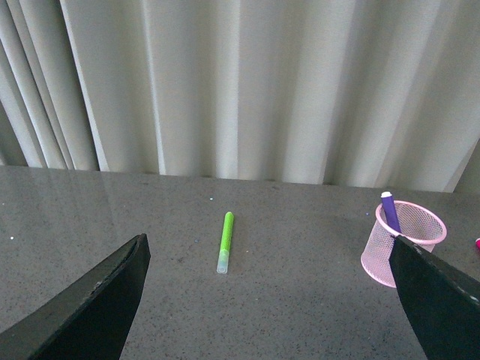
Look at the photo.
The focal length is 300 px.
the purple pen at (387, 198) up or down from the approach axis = Down.
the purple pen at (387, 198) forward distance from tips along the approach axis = 28.4 centimetres.
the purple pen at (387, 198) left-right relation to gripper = Right.
